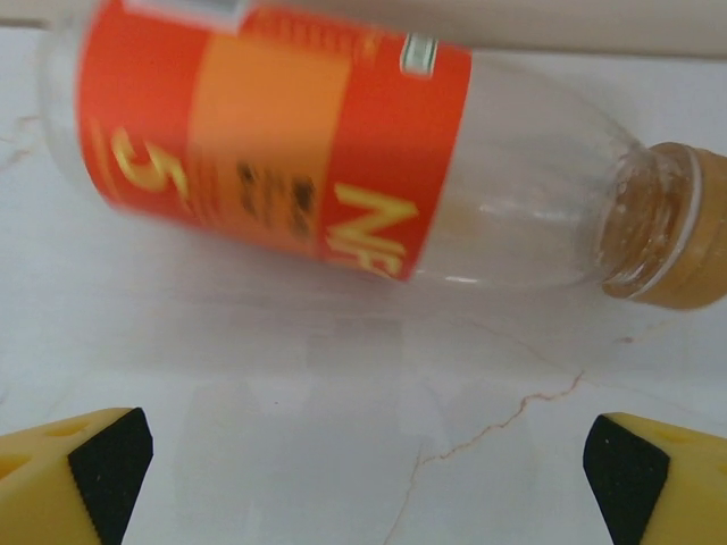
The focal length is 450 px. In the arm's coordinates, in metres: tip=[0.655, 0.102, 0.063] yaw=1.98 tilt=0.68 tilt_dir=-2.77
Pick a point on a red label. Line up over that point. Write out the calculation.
Red label: pixel (297, 133)
Where the gripper would land: (362, 413)
Error right in the image ≈ -0.016 m
Error up in the image ≈ 0.061 m
Image right, in the arm's axes = (cos(yaw), sin(yaw)) = (cos(1.98), sin(1.98)) = (-0.398, 0.917)
Image up, in the arm's axes = (-sin(yaw), cos(yaw)) = (-0.917, -0.398)
Move = error right × image right + error up × image up = -0.016 × (-0.398, 0.917) + 0.061 × (-0.917, -0.398) = (-0.050, -0.039) m
Goal = tip + move = (0.655, 0.102) + (-0.050, -0.039) = (0.605, 0.063) m
Distance to move = √((-0.050)² + (-0.039)²) = 0.063 m
Lined up before the move (within 0.02 m)? 0.063 ≥ 0.02, so no
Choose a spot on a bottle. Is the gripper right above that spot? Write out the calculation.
Bottle: pixel (642, 224)
Where the gripper would land: (362, 413)
Error right in the image ≈ 0.062 m
Error up in the image ≈ 0.046 m
Image right, in the arm's axes = (cos(yaw), sin(yaw)) = (cos(1.98), sin(1.98)) = (-0.398, 0.917)
Image up, in the arm's axes = (-sin(yaw), cos(yaw)) = (-0.917, -0.398)
Move = error right × image right + error up × image up = 0.062 × (-0.398, 0.917) + 0.046 × (-0.917, -0.398) = (-0.067, 0.039) m
Goal = tip + move = (0.655, 0.102) + (-0.067, 0.039) = (0.588, 0.141) m
Distance to move = √((-0.067)² + 0.039²) = 0.078 m
Lined up (within 0.02 m)? 0.078 ≥ 0.02, so no
